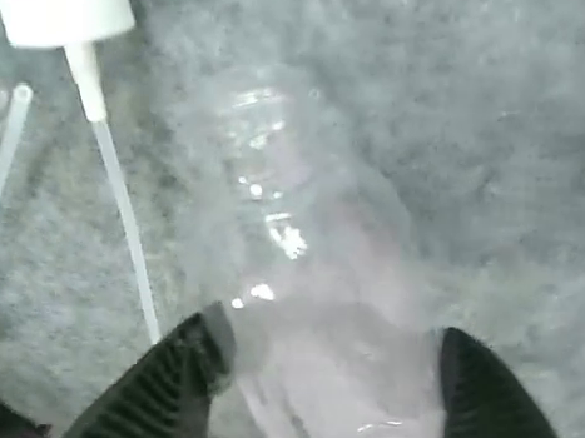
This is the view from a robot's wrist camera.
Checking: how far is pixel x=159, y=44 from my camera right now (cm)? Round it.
Around 13 cm

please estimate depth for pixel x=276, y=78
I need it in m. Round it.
Around 0.13 m

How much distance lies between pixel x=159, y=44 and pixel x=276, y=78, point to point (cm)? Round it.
Around 3 cm

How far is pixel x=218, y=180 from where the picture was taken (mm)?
Around 144 mm

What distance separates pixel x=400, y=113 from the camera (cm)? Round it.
Around 13 cm

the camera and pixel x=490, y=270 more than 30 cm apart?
No

